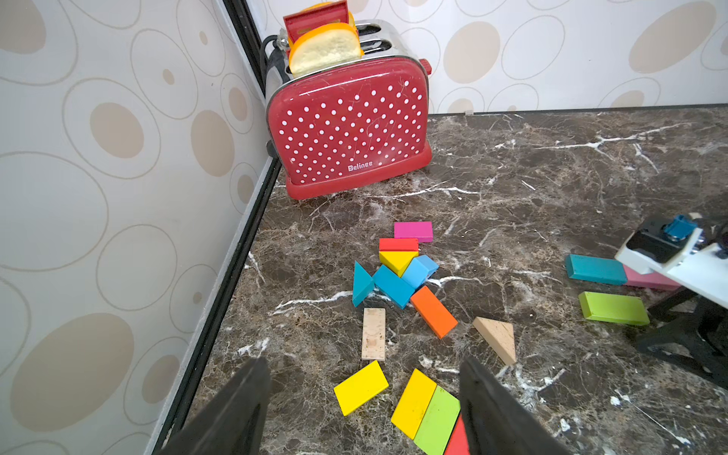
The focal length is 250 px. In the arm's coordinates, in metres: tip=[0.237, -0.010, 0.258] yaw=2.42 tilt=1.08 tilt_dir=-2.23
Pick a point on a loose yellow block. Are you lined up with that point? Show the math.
Loose yellow block: at (360, 388)
Where the gripper would land if lowered straight down: (385, 401)
Gap right in the picture ~ -0.028 m
Gap up in the picture ~ 0.012 m
Picture right, in the arm's axes = (cos(yaw), sin(yaw)) = (cos(2.42), sin(2.42)) = (-0.751, 0.661)
Picture up, in the arm's axes = (-sin(yaw), cos(yaw)) = (-0.661, -0.751)
Move = gap right * picture right + gap up * picture up = -0.028 * (-0.751, 0.661) + 0.012 * (-0.661, -0.751) = (0.013, -0.028) m
New position = tip + move = (0.237, -0.010) + (0.013, -0.028) = (0.250, -0.038) m
Distance to move = sqrt(0.013**2 + (-0.028)**2) = 0.031 m
Lined up (within 0.02 m)? 0.031 >= 0.02, so no
